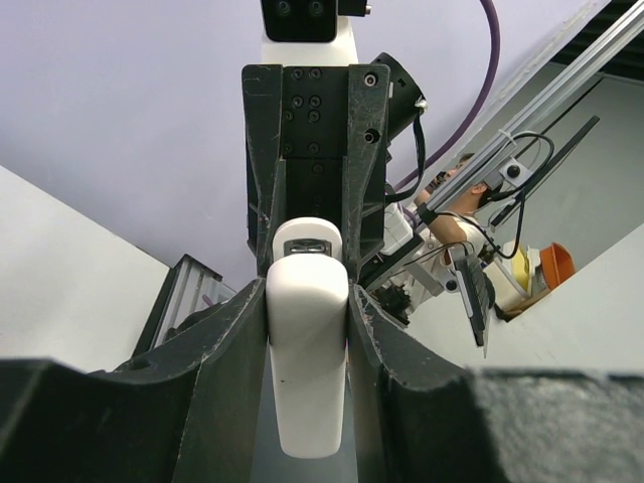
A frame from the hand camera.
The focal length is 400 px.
(1) Work out how far pixel (73, 378) is from the camera's viewpoint.
Solution: 4 centimeters.
(2) Camera-to-pixel (502, 62) range?
[1] 36 centimeters
[2] 19 centimeters
[3] 69 centimeters
[4] 10 centimeters
Solution: [3] 69 centimeters
(3) Would you say pixel (500, 150) or pixel (418, 89) is farther from the camera?
[1] pixel (500, 150)
[2] pixel (418, 89)
Solution: [1] pixel (500, 150)
(4) Ranking pixel (590, 189) and pixel (239, 111) by distance from the camera, which comes out farther?
[1] pixel (239, 111)
[2] pixel (590, 189)
Solution: [2] pixel (590, 189)
(5) Give me the depth of pixel (366, 47).
[1] 65 centimeters
[2] 15 centimeters
[3] 32 centimeters
[4] 133 centimeters
Solution: [1] 65 centimeters
